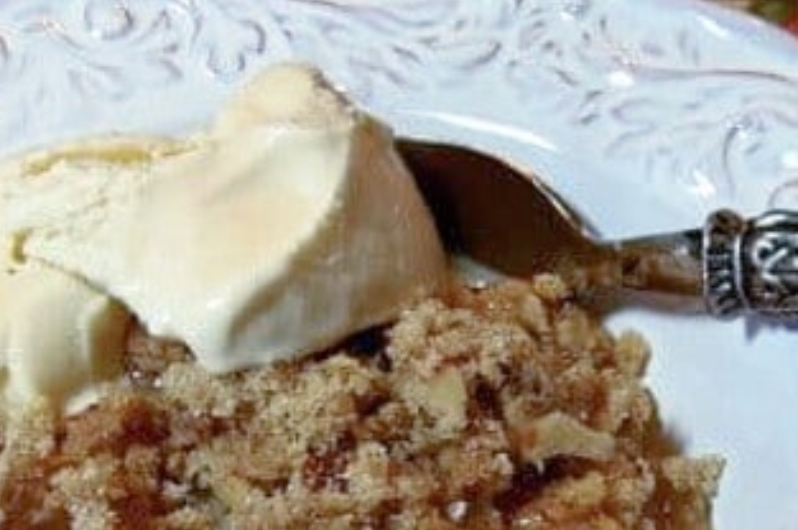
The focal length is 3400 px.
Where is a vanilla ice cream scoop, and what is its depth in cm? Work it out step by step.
Position in the image: (253, 228)
Edges: (29, 248), (427, 212)
Size in the image = sqrt((427 - 29)^2 + (248 - 212)^2) = 400 px
Real size: about 6.0 cm
Distance from the camera = focal length * real size / size in the image = 3400 * 6.0 / 400 = 51.0 cm
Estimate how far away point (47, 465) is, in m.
0.490
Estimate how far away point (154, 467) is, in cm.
49.3
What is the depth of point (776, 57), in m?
0.558
